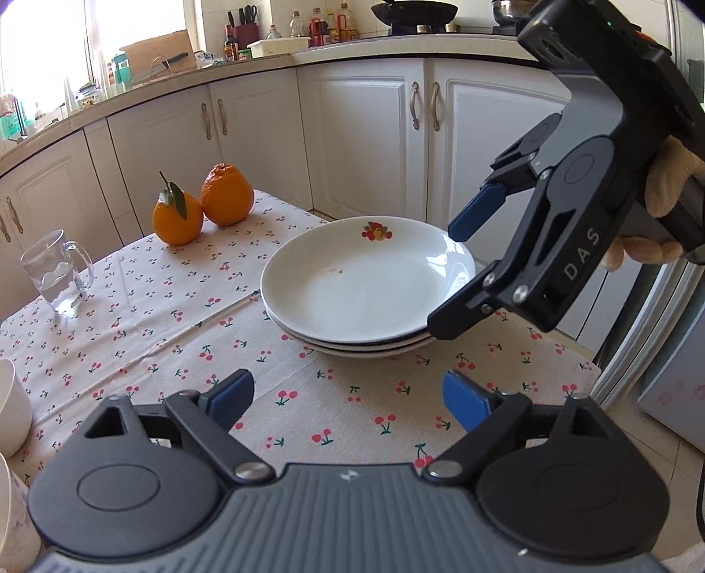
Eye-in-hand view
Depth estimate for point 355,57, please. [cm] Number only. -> 82.8
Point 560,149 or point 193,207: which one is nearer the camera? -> point 560,149
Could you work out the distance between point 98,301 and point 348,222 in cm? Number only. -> 34.4
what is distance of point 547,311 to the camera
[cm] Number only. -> 10.0
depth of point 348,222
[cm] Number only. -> 34.8
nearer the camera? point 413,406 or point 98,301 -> point 413,406
